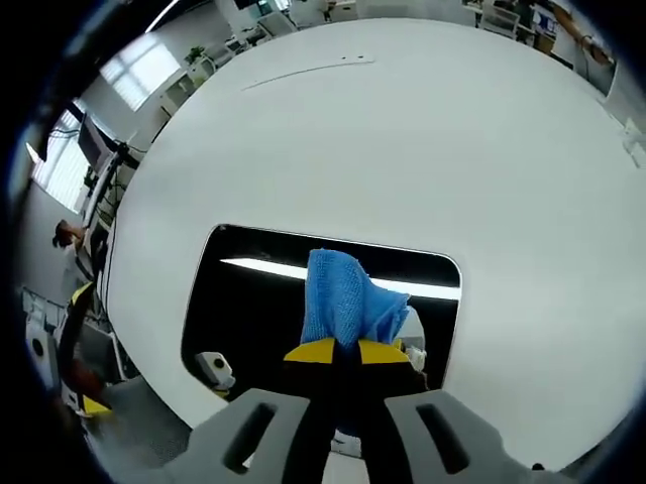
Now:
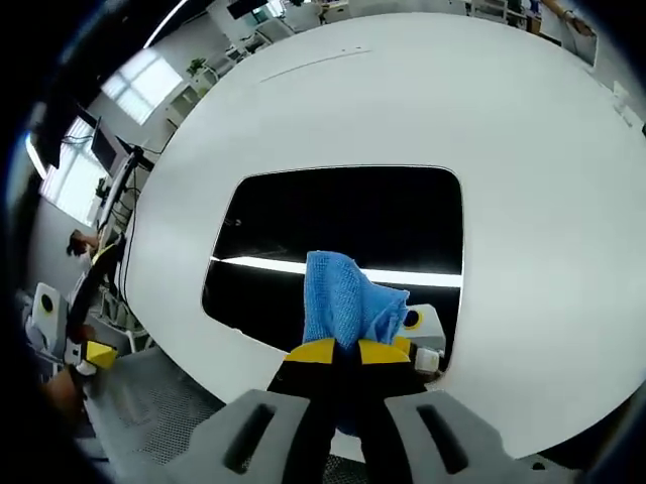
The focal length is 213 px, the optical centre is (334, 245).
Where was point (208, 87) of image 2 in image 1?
[205, 77]
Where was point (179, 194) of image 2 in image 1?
[159, 211]
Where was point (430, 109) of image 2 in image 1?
[444, 154]
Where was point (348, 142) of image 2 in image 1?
[344, 192]
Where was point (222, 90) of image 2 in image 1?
[215, 88]
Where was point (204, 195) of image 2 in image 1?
[183, 223]
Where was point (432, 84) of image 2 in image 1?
[448, 117]
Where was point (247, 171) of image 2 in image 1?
[229, 207]
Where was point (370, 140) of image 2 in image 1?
[371, 193]
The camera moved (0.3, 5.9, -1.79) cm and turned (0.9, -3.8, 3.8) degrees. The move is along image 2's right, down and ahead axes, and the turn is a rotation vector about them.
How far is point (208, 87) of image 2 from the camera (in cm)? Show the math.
Match in image 1: (205, 77)
Lens distortion: too large to triangulate
Depth by eye ≈ 237.5 cm
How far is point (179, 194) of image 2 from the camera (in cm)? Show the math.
Match in image 1: (159, 211)
Lens distortion: too large to triangulate
Depth by eye ≈ 30.0 cm
